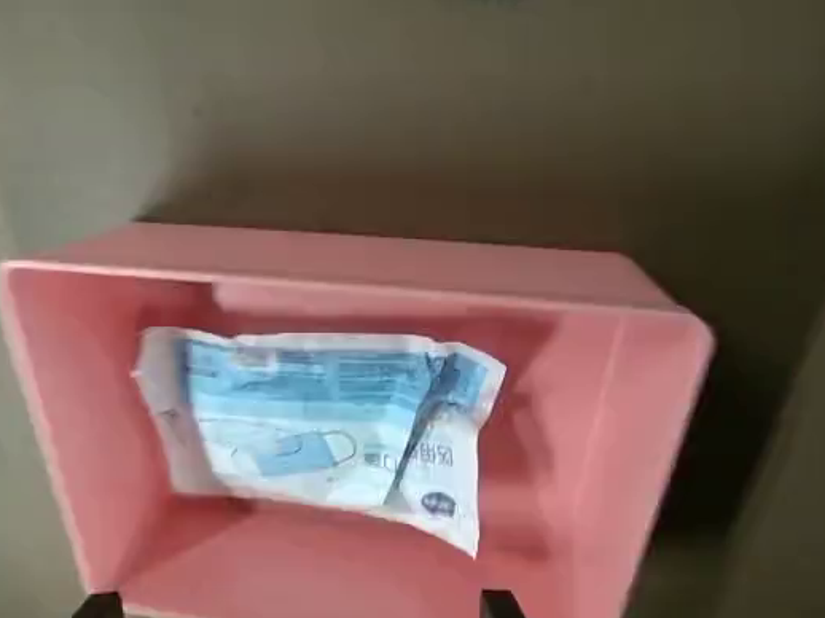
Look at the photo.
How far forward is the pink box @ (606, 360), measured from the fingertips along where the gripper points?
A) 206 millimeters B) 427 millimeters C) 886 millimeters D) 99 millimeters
A)

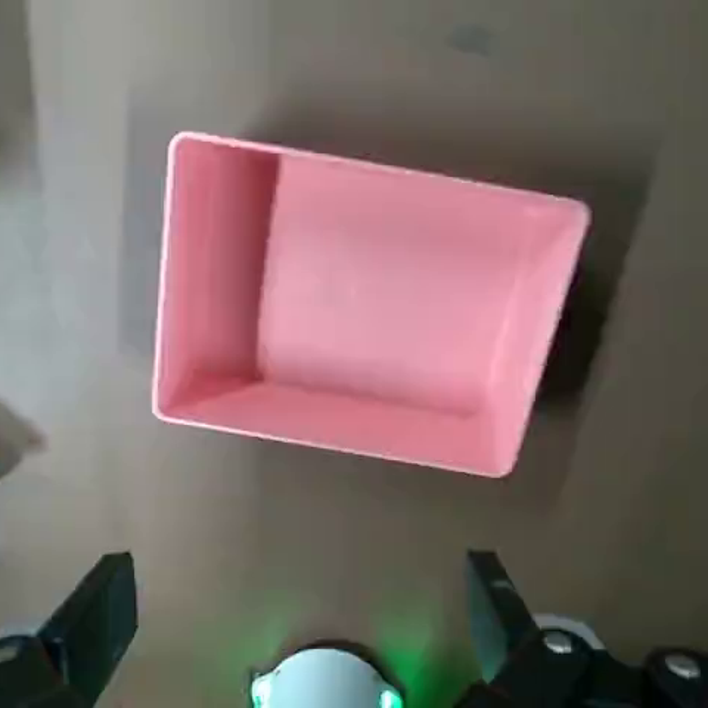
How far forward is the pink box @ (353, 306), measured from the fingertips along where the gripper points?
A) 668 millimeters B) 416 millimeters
B)

